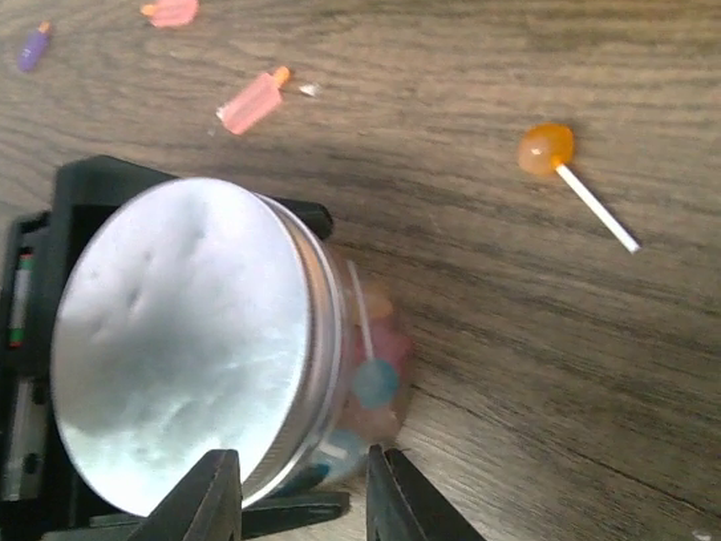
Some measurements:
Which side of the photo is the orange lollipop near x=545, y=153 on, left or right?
Right.
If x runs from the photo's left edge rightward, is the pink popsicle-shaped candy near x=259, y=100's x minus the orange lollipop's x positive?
No.
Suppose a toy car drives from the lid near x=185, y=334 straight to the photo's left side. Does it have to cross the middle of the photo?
No.
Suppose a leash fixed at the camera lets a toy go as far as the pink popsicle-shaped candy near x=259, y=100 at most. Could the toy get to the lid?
Yes.
